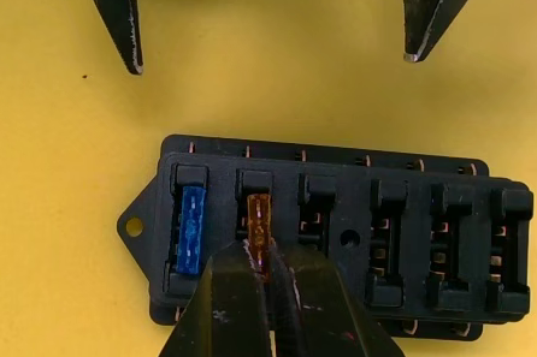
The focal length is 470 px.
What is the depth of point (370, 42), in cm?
14.6
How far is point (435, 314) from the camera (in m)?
0.11
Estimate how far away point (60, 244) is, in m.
0.13
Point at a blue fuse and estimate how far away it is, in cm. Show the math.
Location: (192, 208)
Opposite edges: (187, 273), (194, 187)
Apparent size = √((194 - 187)² + (273 - 187)²) = 86 px
Physical size ≈ 2.0 cm
Distance = focal length × physical size / apparent size = 470 × 2.0 / 86 = 10.9 cm
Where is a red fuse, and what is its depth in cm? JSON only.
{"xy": [259, 203], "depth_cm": 10.8}
